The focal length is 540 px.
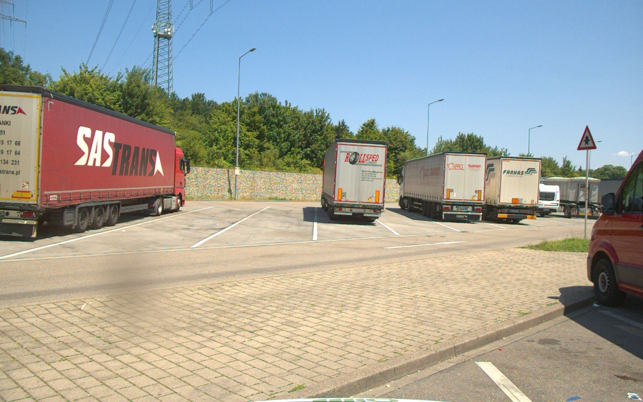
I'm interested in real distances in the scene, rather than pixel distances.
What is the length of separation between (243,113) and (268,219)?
29.7m

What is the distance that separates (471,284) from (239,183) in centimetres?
4154

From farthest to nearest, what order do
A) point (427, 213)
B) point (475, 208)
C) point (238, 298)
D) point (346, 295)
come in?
point (427, 213)
point (475, 208)
point (346, 295)
point (238, 298)

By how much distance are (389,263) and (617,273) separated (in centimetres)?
443

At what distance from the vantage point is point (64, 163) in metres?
15.9

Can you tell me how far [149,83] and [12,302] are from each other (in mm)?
43588

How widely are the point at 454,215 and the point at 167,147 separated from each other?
55.4 ft

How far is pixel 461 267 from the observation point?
36.0ft

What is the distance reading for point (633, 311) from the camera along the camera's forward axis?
7.65 metres

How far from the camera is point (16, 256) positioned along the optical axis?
1259 centimetres

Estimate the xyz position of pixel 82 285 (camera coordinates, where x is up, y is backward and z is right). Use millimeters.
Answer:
(-1331, -8641, -3895)

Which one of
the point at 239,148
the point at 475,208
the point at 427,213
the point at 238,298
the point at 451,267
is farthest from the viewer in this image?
the point at 239,148

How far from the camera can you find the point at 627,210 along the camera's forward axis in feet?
25.5

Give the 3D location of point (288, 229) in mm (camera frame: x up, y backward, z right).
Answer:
(-1246, -22469, -1599)

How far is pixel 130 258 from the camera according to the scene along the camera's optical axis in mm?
12563

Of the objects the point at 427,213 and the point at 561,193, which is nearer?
the point at 427,213

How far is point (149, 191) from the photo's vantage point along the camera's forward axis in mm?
23952

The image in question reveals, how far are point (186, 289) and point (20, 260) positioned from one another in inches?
260

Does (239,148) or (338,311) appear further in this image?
(239,148)

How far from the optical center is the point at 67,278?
939 cm

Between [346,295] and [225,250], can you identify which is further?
[225,250]

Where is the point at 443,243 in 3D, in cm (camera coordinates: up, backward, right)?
(-144, -1782, 385)

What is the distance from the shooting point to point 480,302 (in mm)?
7560
